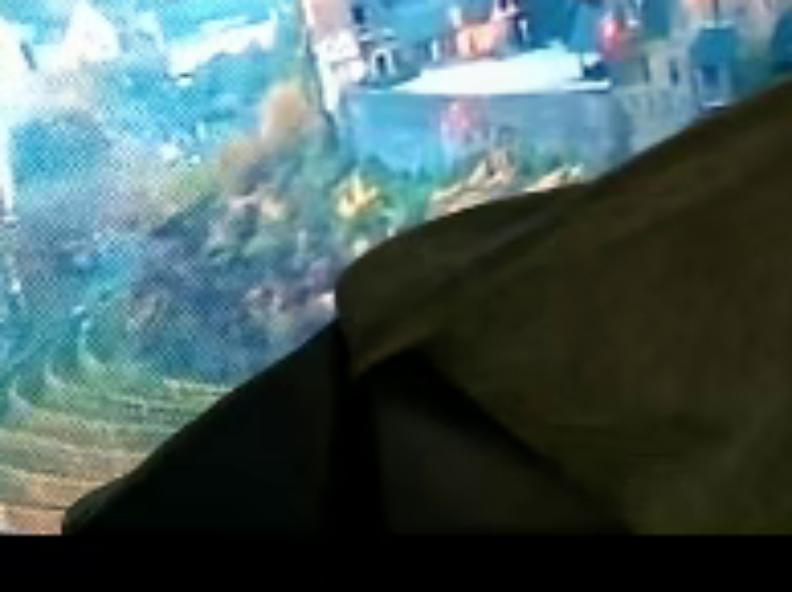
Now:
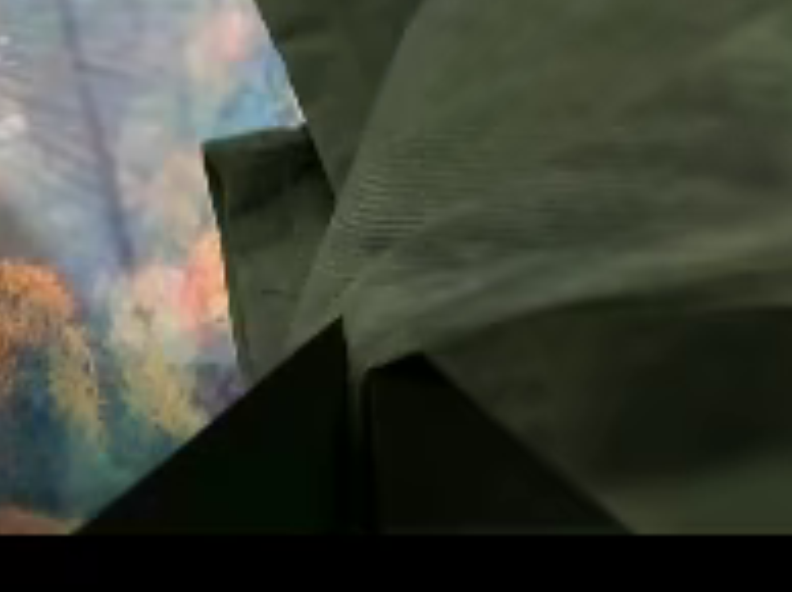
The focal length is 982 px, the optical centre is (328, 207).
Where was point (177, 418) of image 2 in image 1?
out of view
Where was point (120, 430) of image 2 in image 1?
out of view
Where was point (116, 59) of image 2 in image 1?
out of view
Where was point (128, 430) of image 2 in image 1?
out of view
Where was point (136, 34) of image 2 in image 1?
out of view
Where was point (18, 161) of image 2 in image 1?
out of view
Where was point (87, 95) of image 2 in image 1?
out of view
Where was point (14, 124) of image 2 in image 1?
out of view
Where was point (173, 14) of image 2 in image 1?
out of view
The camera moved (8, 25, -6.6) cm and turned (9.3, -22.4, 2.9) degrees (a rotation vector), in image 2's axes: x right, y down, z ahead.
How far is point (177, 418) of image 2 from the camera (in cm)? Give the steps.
In image 1: out of view, so can't triangulate
Estimated depth: about 32.3 cm
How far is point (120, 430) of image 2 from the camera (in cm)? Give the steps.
In image 1: out of view, so can't triangulate
Estimated depth: about 33.1 cm
